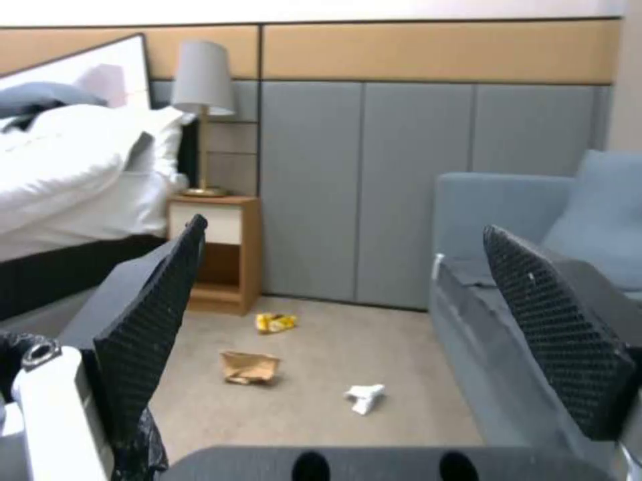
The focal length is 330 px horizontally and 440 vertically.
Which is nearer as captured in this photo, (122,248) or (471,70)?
(122,248)

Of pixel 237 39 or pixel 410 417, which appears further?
pixel 237 39

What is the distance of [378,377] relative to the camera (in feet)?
3.888

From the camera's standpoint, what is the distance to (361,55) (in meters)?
1.663

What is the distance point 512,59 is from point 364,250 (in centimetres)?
100.0

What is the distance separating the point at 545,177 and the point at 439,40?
69.2cm

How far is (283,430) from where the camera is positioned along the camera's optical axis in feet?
3.024

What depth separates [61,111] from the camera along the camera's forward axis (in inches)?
51.89

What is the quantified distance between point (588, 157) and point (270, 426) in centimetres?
139.0

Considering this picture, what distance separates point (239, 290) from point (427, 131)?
3.760 ft

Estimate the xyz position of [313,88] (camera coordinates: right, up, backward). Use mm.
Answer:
(-43, 608, -1711)

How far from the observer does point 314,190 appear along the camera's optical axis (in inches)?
69.67

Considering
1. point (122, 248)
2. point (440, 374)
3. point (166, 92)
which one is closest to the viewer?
point (440, 374)

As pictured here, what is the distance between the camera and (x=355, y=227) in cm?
176.9

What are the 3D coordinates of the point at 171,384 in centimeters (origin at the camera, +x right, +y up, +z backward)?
(-50.5, -35.7, -109.8)

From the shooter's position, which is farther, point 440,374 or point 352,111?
point 352,111

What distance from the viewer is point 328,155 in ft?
5.698

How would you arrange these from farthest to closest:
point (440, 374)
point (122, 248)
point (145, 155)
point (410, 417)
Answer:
point (145, 155), point (122, 248), point (440, 374), point (410, 417)

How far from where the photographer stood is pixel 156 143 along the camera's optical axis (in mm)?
1633

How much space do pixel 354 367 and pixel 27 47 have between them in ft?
7.453

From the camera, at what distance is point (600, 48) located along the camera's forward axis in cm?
146.6

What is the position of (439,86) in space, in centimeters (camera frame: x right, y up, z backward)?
(58.5, 58.6, -162.0)

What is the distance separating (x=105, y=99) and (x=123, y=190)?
0.742 metres
